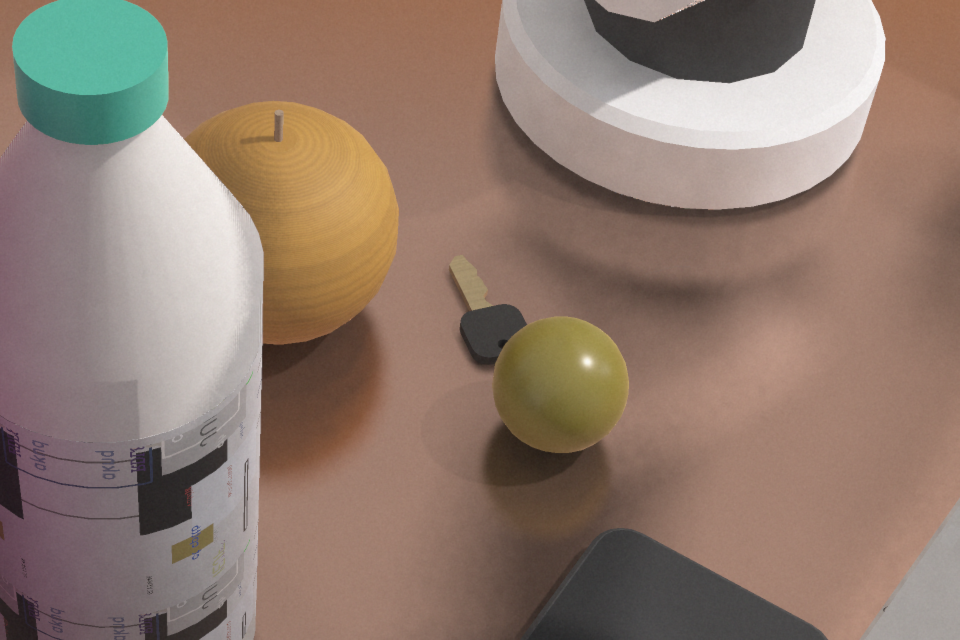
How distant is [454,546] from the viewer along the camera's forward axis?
1.884 ft

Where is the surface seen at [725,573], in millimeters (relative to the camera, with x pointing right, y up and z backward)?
(70, -72, -577)

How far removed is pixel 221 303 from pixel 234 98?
27.3cm

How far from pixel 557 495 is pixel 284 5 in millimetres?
233

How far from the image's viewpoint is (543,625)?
549mm

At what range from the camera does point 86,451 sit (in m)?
0.44

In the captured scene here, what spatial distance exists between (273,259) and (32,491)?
0.14 m

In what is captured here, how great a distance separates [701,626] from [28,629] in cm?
18.0

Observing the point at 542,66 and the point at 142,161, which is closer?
the point at 142,161

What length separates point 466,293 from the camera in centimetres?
63.7

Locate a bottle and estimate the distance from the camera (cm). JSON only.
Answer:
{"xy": [122, 350], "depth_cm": 42.0}

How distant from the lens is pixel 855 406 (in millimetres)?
624

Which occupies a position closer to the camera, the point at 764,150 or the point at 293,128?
the point at 293,128

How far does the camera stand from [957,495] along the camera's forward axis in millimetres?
604

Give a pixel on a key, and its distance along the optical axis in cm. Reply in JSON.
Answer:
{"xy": [482, 315], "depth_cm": 63.0}

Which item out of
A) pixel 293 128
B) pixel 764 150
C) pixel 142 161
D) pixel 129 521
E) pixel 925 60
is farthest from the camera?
pixel 925 60

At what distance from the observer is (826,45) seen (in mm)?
685

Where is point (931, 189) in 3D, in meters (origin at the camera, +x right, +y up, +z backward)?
(0.154, 0.045, -0.694)

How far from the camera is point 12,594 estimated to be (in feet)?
1.61
